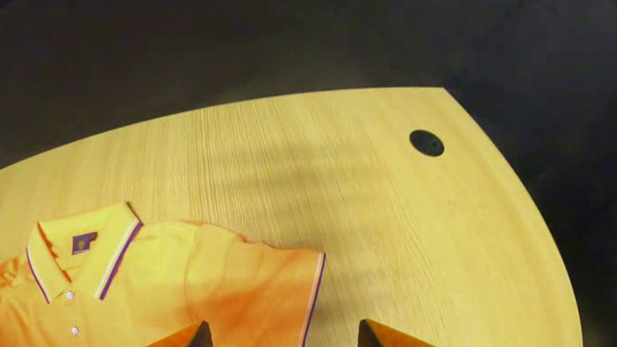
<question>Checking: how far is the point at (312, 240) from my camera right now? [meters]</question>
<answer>roughly 0.276 m</answer>
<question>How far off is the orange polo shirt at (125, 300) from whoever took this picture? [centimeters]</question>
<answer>roughly 21.5 cm</answer>
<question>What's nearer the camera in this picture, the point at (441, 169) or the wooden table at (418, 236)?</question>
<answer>the wooden table at (418, 236)</answer>
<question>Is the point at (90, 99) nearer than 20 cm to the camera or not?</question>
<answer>no</answer>
